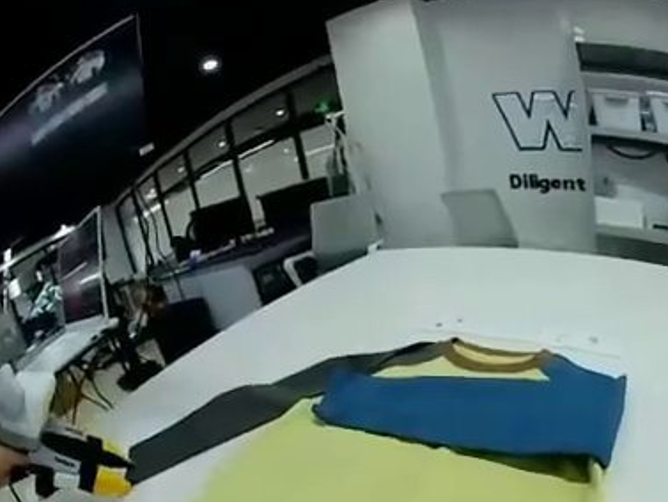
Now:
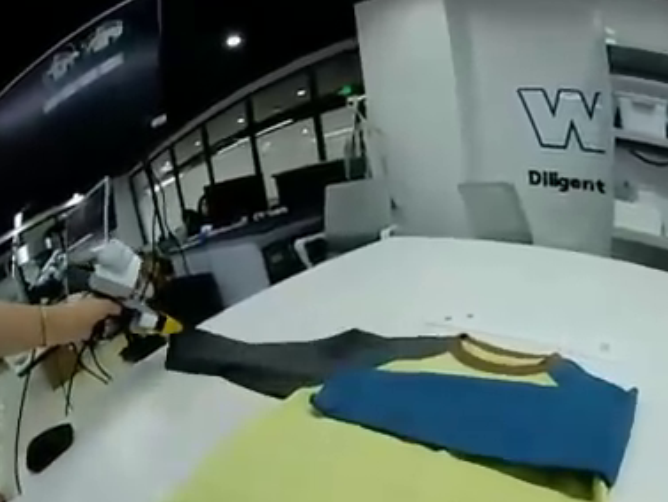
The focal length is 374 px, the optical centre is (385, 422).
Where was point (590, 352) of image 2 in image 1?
[580, 345]
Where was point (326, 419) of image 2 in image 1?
[329, 427]
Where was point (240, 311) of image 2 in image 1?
[234, 332]
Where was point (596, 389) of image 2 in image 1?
[586, 380]
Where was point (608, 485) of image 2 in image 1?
[603, 467]
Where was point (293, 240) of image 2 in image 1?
[282, 260]
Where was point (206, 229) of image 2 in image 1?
[195, 254]
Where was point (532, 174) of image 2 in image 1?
[513, 178]
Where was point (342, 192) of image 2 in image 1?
[327, 209]
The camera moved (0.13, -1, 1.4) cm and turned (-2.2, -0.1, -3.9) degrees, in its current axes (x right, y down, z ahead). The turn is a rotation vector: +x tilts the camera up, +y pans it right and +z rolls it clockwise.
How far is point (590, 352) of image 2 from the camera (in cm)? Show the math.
Match in image 1: (580, 345)
Lens distortion: too large to triangulate
Depth by eye ~ 42.1 cm
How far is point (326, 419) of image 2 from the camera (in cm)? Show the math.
Match in image 1: (329, 427)
Lens distortion: small
Corrected for the turn = (329, 427) rotated by (2.2, 0.1, 3.9) degrees = (330, 409)
Parallax in y = 409 - 419 = -10 px
Pixels from centre = 409 - 422 = -13 px
Depth = (focal length * move down - pixels from centre * move ahead) / parallax = (374 * (-1) - (-13) * 1.4) / (-10) = (-374 - (-18.2)) / (-10) = -355.8 / (-10) = 35.6 cm
